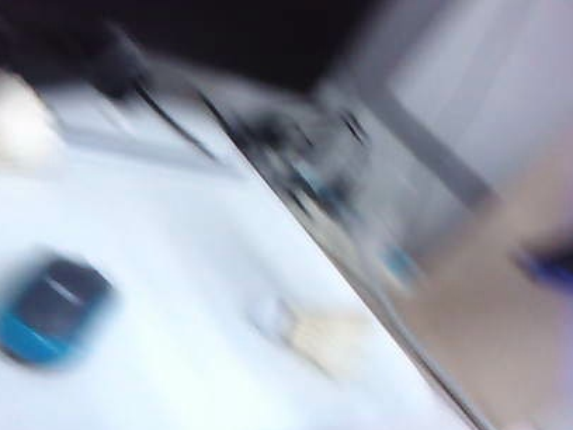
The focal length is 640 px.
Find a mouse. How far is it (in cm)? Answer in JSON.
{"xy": [52, 309], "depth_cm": 34.7}
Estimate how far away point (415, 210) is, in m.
0.869
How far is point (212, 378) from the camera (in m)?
0.429
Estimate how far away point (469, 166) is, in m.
0.820
